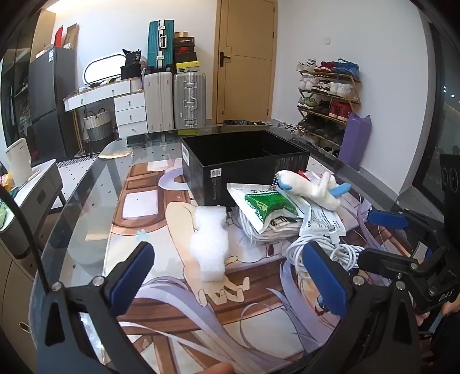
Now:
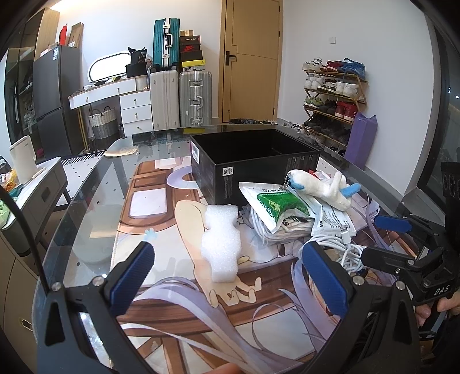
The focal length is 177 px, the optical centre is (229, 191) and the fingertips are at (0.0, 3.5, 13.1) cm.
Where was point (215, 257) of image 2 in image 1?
[203, 257]
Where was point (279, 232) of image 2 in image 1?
[266, 233]
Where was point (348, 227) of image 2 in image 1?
[337, 226]
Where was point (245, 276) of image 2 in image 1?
[234, 275]
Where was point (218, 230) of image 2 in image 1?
[207, 230]
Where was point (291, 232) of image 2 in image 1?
[280, 232]
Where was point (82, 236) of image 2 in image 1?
[77, 238]
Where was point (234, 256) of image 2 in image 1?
[222, 256]
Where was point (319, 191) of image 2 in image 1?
[307, 191]
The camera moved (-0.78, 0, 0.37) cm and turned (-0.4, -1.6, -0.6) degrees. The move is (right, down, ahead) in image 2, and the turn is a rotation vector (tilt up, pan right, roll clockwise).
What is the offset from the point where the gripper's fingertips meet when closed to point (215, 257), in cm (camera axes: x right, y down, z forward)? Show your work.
Same point in image 1: (203, 257)
Lens distortion: small
Without the rotation = (203, 257) rotated by (0.4, 1.6, 0.6) degrees = (207, 255)
Disparity in x = 207 - 215 = -8 px, too small to triangulate
Depth by eye ~ 15.3 cm
Right of the camera ~ -1.3 cm
Down from the camera ~ 6.0 cm
From the fingertips = (right, down, depth) - fingertips = (-1.3, 6.0, 15.3) - (0.0, 3.5, 13.1) = (-1.3, 2.5, 2.2) cm
Between the fingers? no
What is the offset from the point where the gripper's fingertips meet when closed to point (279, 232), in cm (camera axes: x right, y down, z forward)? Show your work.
Same point in image 1: (266, 233)
Lens distortion: small
Without the rotation = (266, 233) rotated by (0.4, 1.6, 0.6) degrees = (271, 232)
Disparity in x = 271 - 279 = -8 px, too small to triangulate
Depth by eye ~ 18.1 cm
Right of the camera ~ 5.4 cm
Down from the camera ~ 4.5 cm
From the fingertips = (right, down, depth) - fingertips = (5.4, 4.5, 18.1) - (0.0, 3.5, 13.1) = (5.4, 1.0, 5.0) cm
Between the fingers? no
